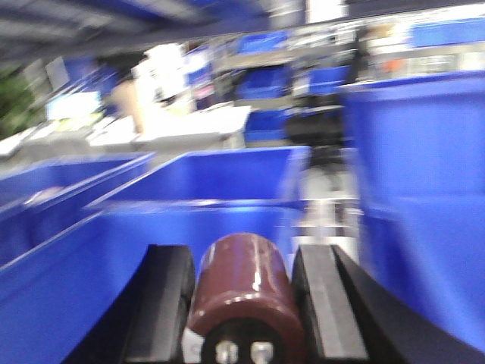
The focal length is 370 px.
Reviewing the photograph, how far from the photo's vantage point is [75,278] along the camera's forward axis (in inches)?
21.46

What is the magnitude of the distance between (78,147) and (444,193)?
1640 millimetres

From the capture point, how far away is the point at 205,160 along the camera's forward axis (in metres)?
1.050

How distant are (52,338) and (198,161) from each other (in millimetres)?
620

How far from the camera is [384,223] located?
533mm

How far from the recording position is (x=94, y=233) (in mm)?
589

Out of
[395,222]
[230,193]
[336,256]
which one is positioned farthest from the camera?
[230,193]

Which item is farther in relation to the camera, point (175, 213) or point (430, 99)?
point (175, 213)

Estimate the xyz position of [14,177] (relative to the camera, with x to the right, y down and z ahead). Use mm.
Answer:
(-620, 18, 1036)

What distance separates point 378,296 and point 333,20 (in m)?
0.845

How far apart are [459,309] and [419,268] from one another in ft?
0.199

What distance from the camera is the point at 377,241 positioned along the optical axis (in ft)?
1.794

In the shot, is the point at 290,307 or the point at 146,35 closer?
the point at 290,307

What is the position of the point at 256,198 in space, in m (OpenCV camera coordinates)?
(0.037, 0.075, 1.036)

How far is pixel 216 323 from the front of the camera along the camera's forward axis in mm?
91

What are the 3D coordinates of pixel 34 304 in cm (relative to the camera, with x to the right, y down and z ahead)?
(-25.9, 16.6, 47.4)

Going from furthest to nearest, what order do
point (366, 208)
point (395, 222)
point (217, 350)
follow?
1. point (366, 208)
2. point (395, 222)
3. point (217, 350)

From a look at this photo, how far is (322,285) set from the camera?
3.92 inches

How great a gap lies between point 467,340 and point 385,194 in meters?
0.289

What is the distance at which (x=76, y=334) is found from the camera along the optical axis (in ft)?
1.788

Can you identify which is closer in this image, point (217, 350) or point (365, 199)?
point (217, 350)

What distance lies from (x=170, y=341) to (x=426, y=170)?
504mm

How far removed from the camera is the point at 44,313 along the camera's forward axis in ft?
1.607
